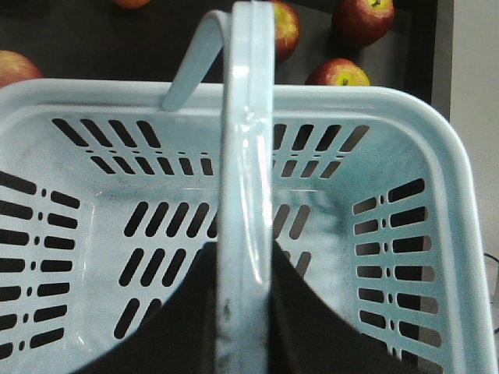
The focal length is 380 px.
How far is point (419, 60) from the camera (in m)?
0.514
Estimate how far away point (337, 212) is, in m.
0.341
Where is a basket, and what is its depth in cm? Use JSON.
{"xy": [117, 181], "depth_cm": 33.8}
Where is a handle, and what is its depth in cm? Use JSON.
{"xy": [245, 33], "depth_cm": 10.6}
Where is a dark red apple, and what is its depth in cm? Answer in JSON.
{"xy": [337, 72], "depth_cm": 43.6}
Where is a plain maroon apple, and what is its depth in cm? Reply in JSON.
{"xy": [361, 21], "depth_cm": 48.8}
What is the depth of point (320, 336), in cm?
6.9
